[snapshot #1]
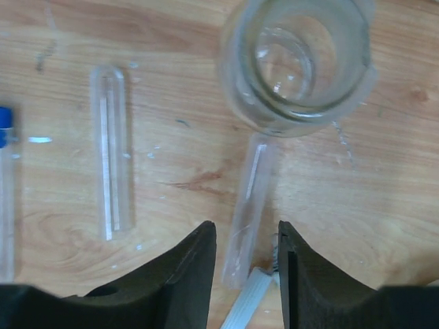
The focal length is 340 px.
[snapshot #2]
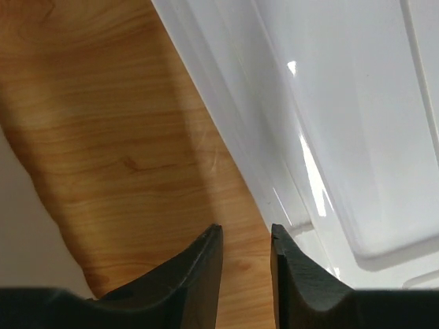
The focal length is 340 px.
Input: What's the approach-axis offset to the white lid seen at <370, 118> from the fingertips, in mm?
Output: 46
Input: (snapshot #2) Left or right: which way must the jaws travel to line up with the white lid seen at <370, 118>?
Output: right
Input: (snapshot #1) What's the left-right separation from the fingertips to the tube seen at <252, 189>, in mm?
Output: right: 2
